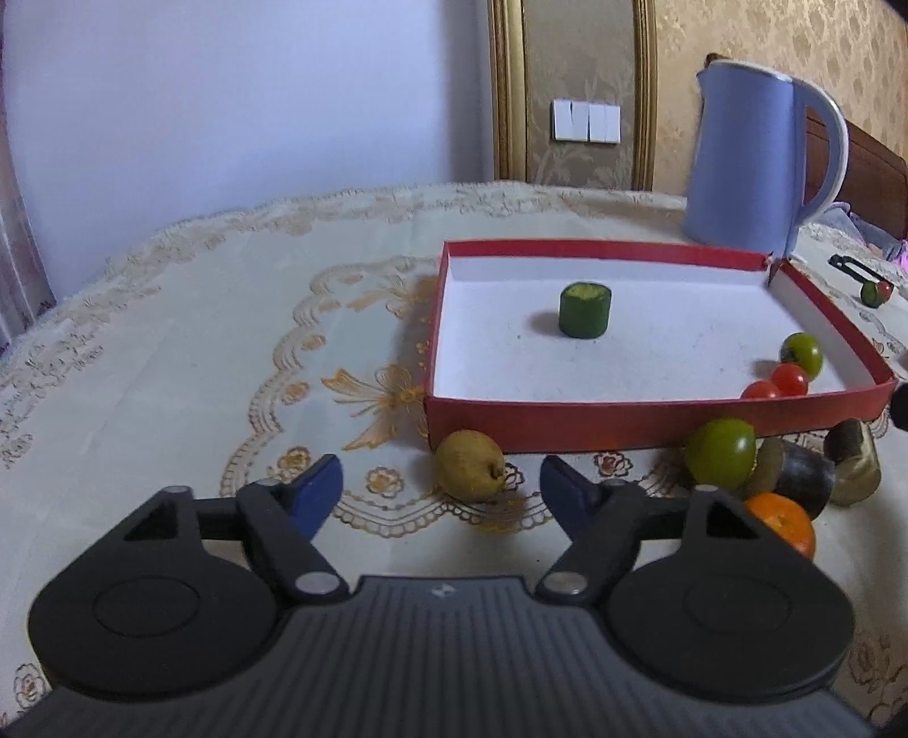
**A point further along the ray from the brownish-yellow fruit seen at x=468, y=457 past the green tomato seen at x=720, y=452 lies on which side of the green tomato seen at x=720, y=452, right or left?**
right

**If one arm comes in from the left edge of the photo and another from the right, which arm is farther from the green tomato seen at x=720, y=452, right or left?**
left

